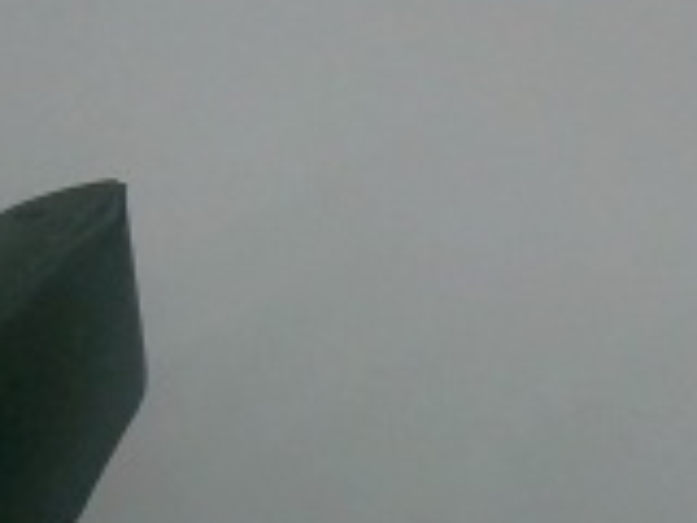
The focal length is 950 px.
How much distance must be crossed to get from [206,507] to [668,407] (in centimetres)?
8.5

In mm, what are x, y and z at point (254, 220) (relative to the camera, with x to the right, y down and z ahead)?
(-19, -9, 199)

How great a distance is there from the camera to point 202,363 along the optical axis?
0.574 feet

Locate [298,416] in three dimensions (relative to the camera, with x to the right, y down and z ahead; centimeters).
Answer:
(-0.8, 2.7, 16.8)

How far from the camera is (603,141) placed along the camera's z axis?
0.22 m

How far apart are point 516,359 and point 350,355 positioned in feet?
0.10

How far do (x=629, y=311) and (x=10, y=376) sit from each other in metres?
0.14

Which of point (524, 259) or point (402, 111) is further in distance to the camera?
point (402, 111)

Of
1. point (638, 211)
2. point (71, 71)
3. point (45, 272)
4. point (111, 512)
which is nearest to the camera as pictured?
point (45, 272)

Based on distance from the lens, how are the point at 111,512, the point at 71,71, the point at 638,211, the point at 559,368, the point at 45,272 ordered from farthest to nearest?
1. the point at 71,71
2. the point at 638,211
3. the point at 559,368
4. the point at 111,512
5. the point at 45,272

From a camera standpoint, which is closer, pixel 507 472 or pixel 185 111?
pixel 507 472

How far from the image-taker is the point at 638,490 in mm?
161

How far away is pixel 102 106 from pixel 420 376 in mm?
100

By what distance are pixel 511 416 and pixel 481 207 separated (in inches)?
2.08

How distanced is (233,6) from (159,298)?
0.10 m

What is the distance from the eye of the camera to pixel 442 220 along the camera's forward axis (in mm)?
202

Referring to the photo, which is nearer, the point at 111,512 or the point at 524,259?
the point at 111,512

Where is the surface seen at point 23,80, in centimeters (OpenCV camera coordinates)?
(-7.4, -4.1, 22.5)

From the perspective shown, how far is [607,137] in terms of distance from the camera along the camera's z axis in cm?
22.2

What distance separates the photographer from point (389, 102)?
0.23m

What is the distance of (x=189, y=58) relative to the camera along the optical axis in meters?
0.23

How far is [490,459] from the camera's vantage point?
16.4cm

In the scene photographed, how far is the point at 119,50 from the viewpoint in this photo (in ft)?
0.77
